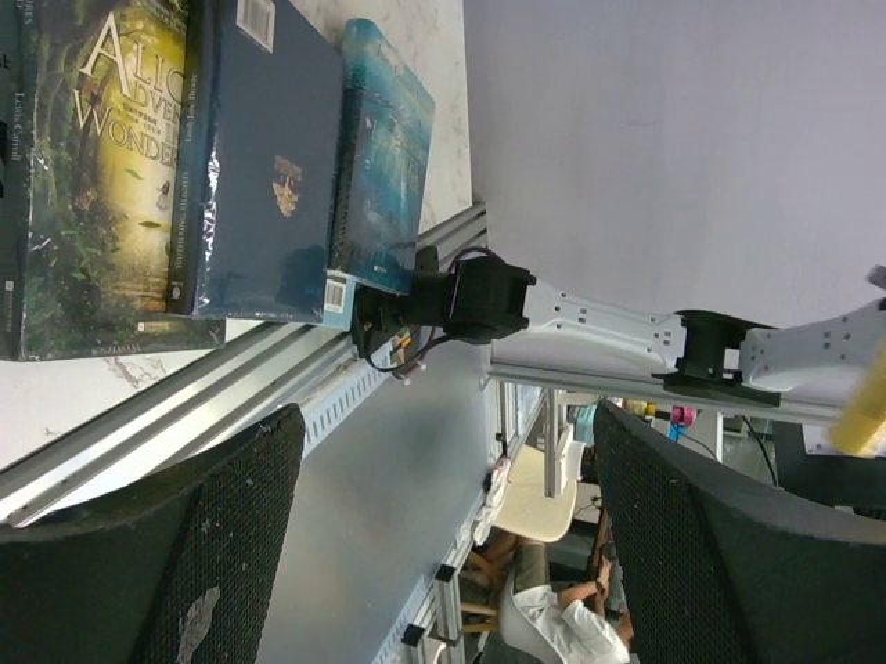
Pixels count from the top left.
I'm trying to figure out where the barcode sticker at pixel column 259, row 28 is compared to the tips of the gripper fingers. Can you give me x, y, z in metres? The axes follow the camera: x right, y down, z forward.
[-0.116, -0.207, 0.181]
